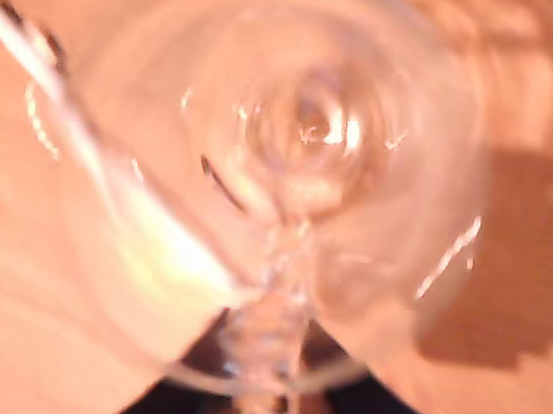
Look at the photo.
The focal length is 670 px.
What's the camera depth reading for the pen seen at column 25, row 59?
~21.6 cm

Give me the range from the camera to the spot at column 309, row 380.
~11.1 cm

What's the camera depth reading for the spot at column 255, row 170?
~20.3 cm

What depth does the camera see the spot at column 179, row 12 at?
~20.7 cm

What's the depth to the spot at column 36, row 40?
~21.6 cm

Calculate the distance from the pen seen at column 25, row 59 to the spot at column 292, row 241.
~10.5 cm

